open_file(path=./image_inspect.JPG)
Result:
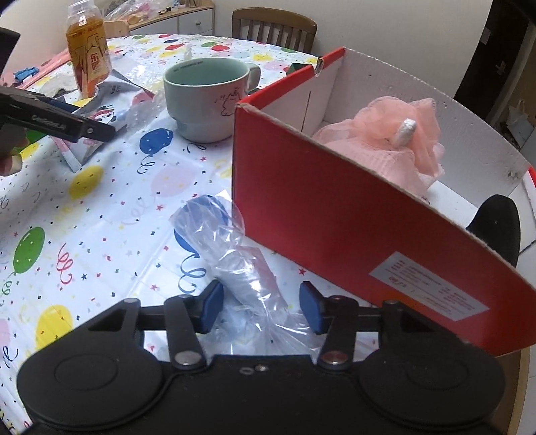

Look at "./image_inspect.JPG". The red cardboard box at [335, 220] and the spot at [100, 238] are 17.5 centimetres apart.
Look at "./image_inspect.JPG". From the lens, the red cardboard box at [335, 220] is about 11.7 centimetres away.
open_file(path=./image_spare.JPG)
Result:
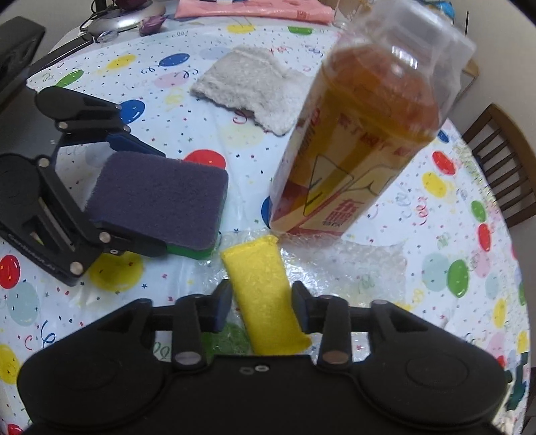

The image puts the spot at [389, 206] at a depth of 23.2 centimetres.
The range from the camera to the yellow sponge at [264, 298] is 15.5 centimetres.
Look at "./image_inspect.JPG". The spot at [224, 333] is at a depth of 14.0 centimetres.
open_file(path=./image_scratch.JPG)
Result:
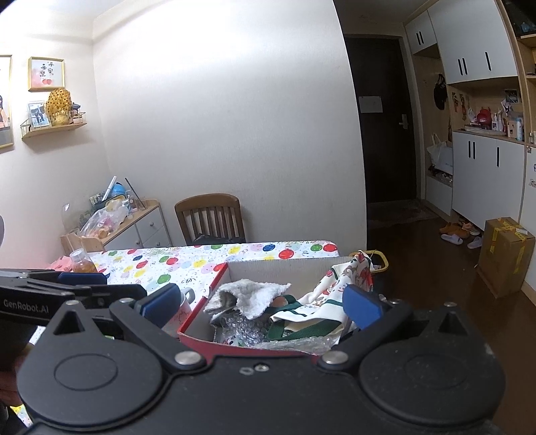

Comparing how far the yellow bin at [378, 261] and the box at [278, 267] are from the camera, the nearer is the box.
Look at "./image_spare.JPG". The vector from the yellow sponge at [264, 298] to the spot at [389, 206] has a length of 16.3 centimetres.
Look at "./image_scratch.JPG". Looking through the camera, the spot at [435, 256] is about 160.4 centimetres away.
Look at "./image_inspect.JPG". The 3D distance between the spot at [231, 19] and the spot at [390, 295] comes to 134.3 centimetres.
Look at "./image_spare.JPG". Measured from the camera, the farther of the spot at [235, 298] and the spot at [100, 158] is the spot at [100, 158].
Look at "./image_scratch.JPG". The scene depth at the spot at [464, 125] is 159.1 centimetres.
